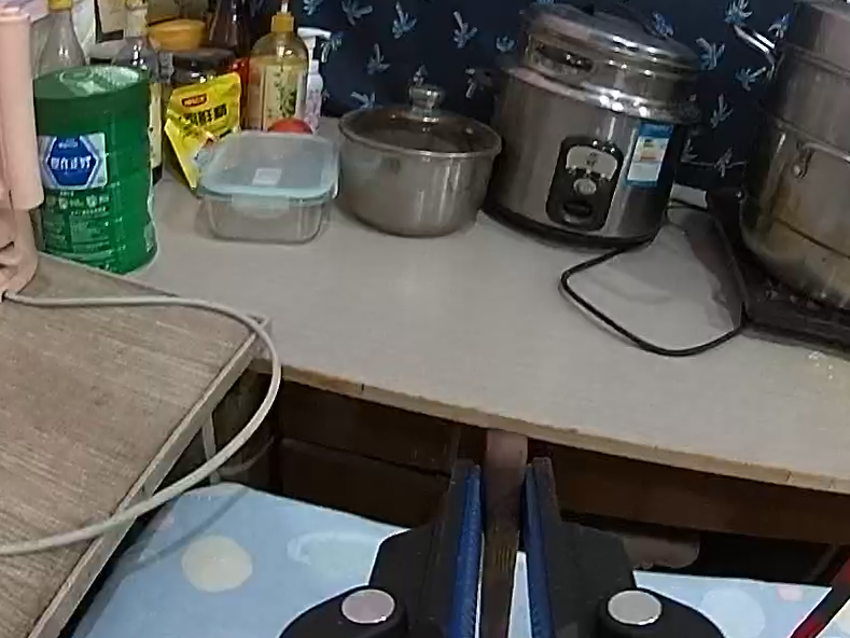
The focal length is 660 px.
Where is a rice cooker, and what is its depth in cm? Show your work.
Location: (591, 123)
Opposite edges: (560, 235), (614, 21)
Span in pixels = √((614 - 560)² + (235 - 21)²) = 221 px
Real span ≈ 25.2 cm
Depth = focal length × real span / span in pixels = 660 × 25.2 / 221 = 75.3 cm
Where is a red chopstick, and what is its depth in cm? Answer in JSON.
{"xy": [834, 596], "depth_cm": 21.2}
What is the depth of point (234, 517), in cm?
41.0
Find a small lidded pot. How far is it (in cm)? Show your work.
Location: (417, 155)
Opposite edges: (338, 161), (493, 161)
Span in pixels = 493 - 338 = 155 px
Real span ≈ 17.3 cm
Depth = focal length × real span / span in pixels = 660 × 17.3 / 155 = 73.7 cm
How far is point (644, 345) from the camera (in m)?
0.625
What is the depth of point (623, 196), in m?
0.740
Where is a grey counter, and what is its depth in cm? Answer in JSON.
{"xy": [499, 328], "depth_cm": 60.9}
